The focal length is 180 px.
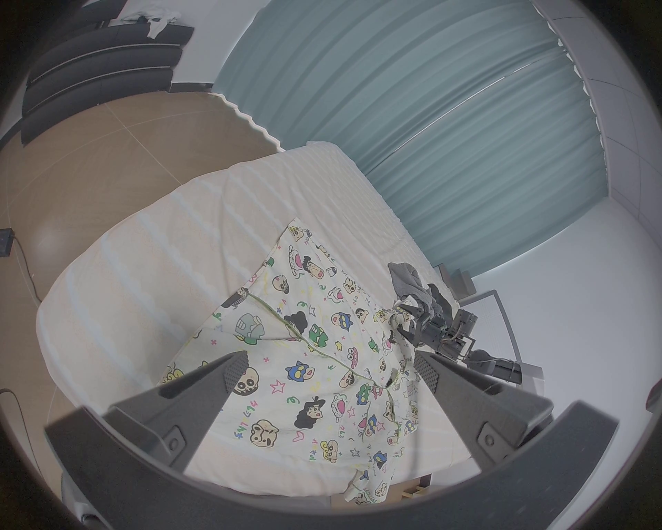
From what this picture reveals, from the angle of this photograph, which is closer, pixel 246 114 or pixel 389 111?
pixel 389 111

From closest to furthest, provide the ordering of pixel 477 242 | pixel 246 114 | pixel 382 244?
pixel 382 244, pixel 246 114, pixel 477 242

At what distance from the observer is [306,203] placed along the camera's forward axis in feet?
1.704

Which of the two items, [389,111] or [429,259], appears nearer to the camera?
[389,111]

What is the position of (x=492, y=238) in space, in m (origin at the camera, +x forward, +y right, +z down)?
(1.409, 1.639, -0.269)

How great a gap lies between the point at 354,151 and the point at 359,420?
158.4 cm

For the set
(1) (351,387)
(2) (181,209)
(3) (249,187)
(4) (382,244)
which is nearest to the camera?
(2) (181,209)

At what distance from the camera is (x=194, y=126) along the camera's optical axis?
2.698 feet

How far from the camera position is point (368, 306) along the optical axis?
0.484 meters

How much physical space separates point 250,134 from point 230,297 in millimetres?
1573

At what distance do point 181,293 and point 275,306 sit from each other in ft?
0.480

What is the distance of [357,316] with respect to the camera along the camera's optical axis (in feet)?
1.489

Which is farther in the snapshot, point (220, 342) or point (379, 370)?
point (379, 370)

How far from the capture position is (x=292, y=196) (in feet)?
1.597

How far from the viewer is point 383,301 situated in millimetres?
581

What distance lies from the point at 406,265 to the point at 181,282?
716 mm

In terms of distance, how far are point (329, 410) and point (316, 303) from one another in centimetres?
21.1

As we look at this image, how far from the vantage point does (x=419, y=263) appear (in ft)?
3.802

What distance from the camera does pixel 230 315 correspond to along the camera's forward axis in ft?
0.767

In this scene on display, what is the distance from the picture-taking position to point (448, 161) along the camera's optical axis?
1.127 meters

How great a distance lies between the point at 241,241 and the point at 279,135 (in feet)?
5.010

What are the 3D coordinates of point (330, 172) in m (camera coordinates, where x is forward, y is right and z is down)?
(0.774, 0.000, -0.432)

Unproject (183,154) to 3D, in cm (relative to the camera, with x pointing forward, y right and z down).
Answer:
(71.0, -81.0, -61.2)
